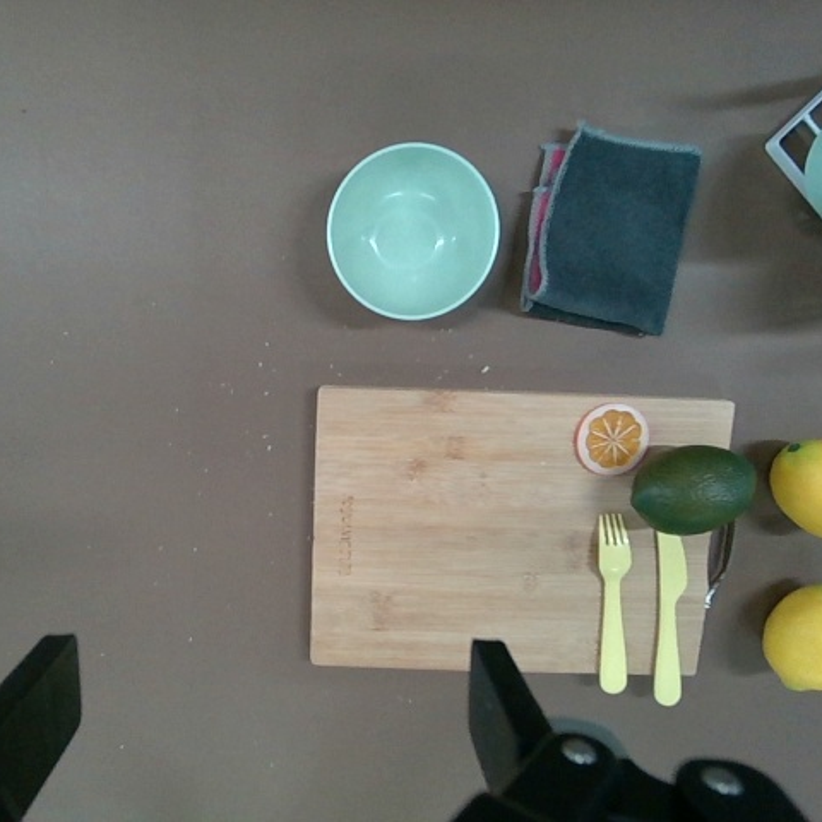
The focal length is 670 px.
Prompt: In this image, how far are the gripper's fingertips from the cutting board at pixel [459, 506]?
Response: 390 mm.

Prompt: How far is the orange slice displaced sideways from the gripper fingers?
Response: Right 239 mm.

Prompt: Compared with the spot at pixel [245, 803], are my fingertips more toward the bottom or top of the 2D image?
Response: Top.

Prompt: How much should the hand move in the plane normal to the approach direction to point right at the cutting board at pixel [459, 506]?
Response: Right 123 mm; down 57 mm.

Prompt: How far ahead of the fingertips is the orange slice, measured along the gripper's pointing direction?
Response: 353 mm.

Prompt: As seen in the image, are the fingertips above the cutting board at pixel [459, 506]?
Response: No.

